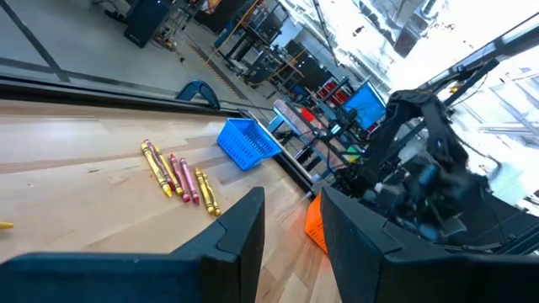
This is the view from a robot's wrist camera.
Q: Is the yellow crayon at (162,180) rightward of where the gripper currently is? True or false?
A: false
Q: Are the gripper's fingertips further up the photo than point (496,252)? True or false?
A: true
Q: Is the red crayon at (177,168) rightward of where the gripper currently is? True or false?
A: false
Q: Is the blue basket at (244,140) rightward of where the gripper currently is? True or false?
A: false
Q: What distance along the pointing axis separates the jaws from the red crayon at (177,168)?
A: 26.9 centimetres
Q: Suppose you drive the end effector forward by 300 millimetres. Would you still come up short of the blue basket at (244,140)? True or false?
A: true
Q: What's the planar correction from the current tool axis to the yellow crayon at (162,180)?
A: left: 15.4 centimetres and down: 9.9 centimetres
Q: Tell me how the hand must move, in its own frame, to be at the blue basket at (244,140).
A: left: 6.5 centimetres, down: 10.5 centimetres and forward: 42.7 centimetres
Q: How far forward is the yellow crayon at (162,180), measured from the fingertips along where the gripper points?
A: 22.6 centimetres
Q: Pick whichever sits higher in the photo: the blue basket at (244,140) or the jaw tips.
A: the blue basket at (244,140)
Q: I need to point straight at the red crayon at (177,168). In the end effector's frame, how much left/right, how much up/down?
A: left: 14.8 centimetres and down: 10.0 centimetres
